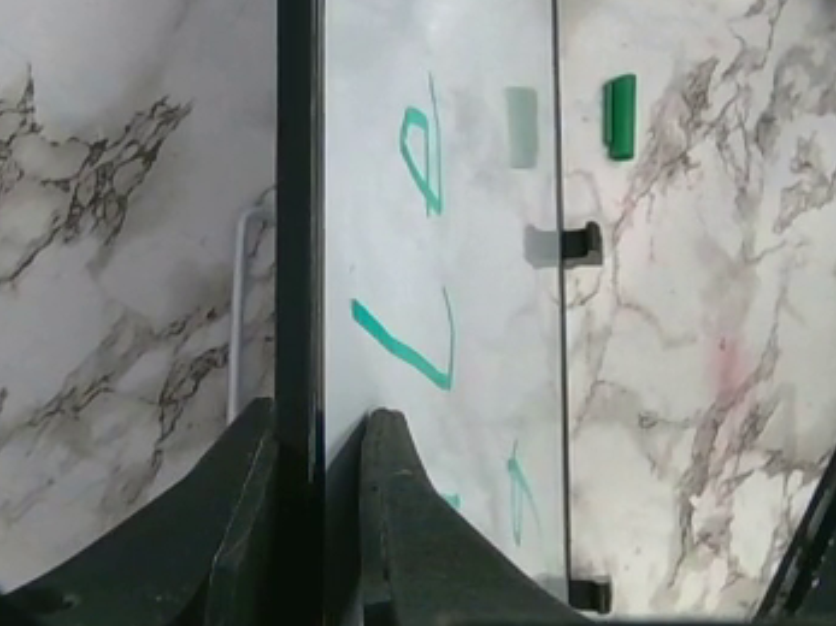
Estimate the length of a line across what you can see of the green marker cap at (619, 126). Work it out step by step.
Physical size ~ 4.2 cm
Endpoints: (619, 75), (619, 160)
Apparent size = 160 - 75 = 85 px
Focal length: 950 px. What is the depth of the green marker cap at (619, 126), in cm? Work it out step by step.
Distance = focal length * physical size / apparent size = 950 * 4.2 / 85 = 46.9 cm
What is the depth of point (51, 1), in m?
0.326
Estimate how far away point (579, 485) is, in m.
0.429
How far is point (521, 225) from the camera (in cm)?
31.7
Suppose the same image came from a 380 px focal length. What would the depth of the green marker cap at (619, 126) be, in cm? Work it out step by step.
Distance = focal length * physical size / apparent size = 380 * 4.2 / 85 = 18.8 cm
